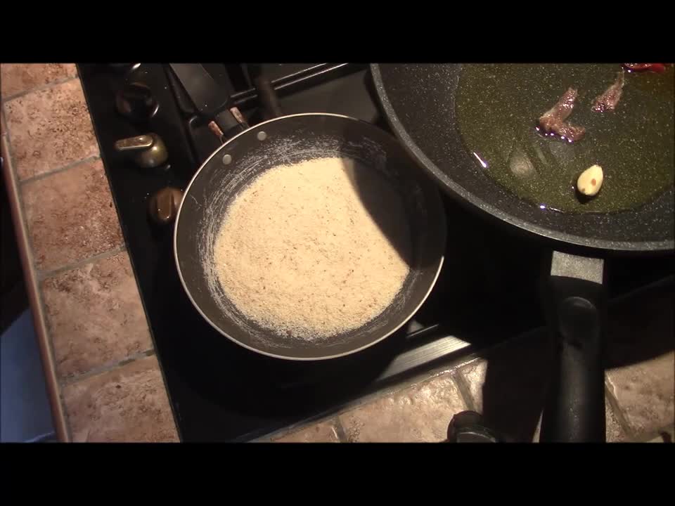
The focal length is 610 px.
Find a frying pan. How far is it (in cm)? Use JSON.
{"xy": [292, 151], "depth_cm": 49.9}
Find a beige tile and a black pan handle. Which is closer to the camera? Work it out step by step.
Beige tile: at (95, 315), depth ≈ 49.9 cm
Black pan handle: at (576, 350), depth ≈ 39.7 cm
Comparison: 39.7 < 49.9
Closer to the camera: black pan handle
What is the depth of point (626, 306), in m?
0.50
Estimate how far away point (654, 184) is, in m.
0.49
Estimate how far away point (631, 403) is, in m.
0.48
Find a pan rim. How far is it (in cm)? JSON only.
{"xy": [255, 348], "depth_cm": 43.3}
